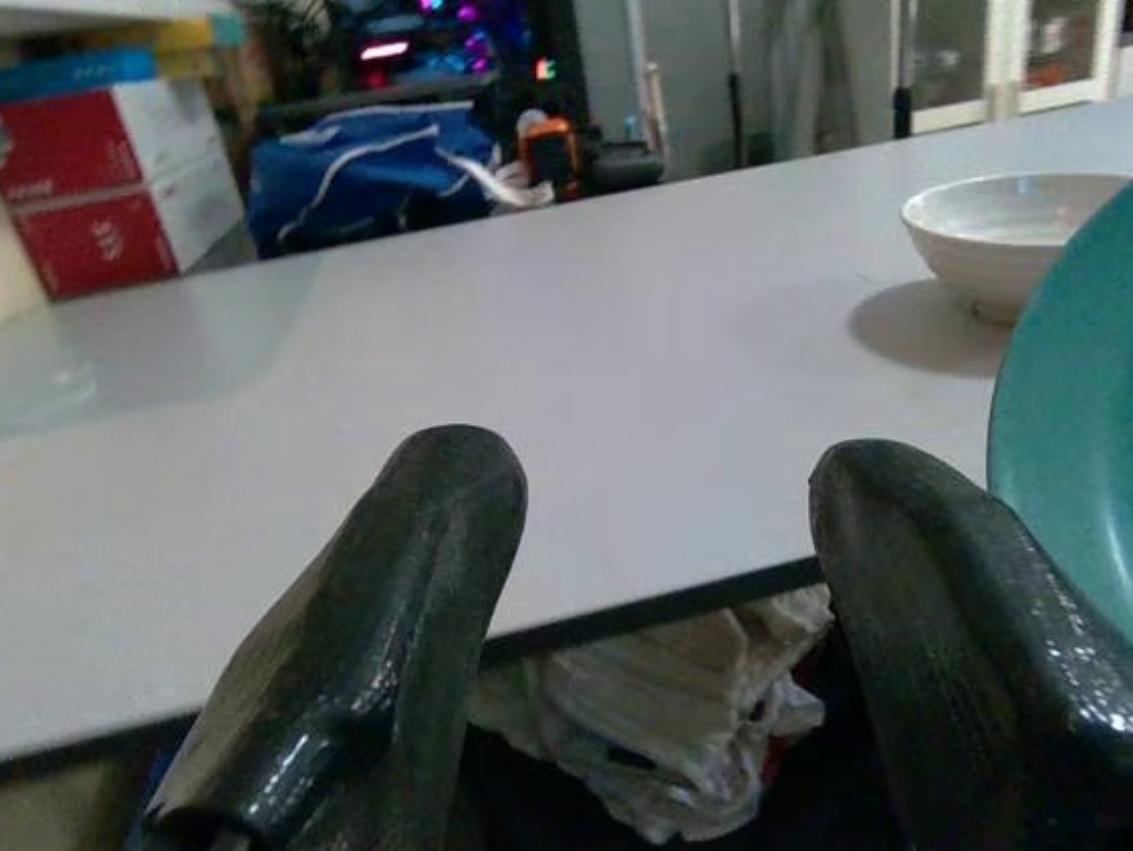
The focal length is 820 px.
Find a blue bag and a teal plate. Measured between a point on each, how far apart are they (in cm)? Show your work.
Blue bag: at (375, 172), depth ≈ 94.5 cm
Teal plate: at (1113, 408), depth ≈ 20.5 cm
Gap across the image ≈ 46.3 cm
Depth gap = 94.5 - 20.5 = 74.0 cm
Total distance = sqrt(gap across the image^2 + depth gap^2) = sqrt(46.3^2 + 74.0^2) = 87.3 cm
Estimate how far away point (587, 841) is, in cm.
81.4
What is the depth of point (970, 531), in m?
0.07
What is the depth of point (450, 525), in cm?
7.7
